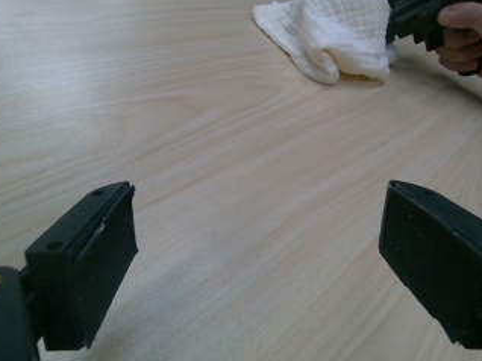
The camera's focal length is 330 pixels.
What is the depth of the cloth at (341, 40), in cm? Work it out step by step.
True size ≈ 10.8 cm
Edge pixels: (272, 40), (384, 40)
Size in the image = 384 - 272 = 112 px
Depth = focal length · true size / size in the image = 330 · 10.8 / 112 = 31.8 cm
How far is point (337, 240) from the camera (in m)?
0.186
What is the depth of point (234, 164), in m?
0.202
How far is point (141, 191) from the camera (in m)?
0.170
